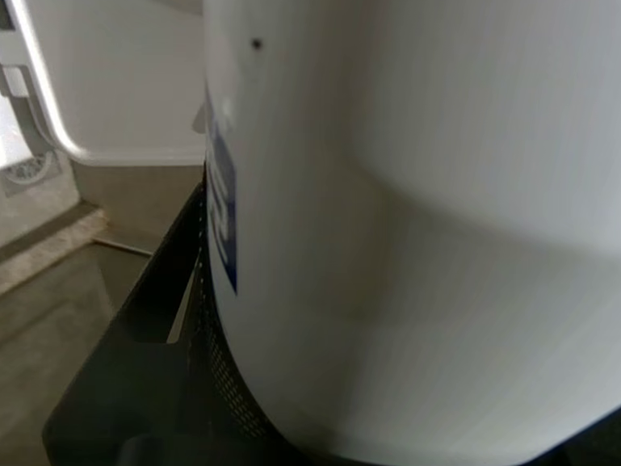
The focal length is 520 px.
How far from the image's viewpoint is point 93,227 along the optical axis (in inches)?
33.82

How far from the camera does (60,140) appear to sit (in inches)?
12.92

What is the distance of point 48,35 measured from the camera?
0.29 meters

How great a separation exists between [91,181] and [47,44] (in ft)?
1.93

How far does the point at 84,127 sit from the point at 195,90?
0.09 m

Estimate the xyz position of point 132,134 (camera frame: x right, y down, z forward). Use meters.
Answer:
(-0.111, -0.061, 0.311)

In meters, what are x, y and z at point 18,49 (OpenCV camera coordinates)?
(-0.178, -0.111, 0.301)

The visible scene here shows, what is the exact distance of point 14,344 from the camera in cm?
78.1

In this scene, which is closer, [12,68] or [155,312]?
[155,312]

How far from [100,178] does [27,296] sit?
216 mm

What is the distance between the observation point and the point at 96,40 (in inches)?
11.18

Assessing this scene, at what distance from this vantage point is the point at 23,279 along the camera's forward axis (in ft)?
2.49

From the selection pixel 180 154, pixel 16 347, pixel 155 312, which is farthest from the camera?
pixel 16 347

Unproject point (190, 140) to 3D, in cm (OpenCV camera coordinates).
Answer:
(-7.2, -5.5, 30.2)

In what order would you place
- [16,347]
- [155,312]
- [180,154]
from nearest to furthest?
[155,312] → [180,154] → [16,347]

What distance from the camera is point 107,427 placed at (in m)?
0.07

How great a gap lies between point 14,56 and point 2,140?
0.193 feet

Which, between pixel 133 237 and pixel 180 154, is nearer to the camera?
pixel 180 154

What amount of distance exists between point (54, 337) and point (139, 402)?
0.89m

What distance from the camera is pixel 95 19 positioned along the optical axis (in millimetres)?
277

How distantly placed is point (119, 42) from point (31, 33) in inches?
2.44

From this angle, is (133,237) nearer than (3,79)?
No

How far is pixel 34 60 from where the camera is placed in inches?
11.84
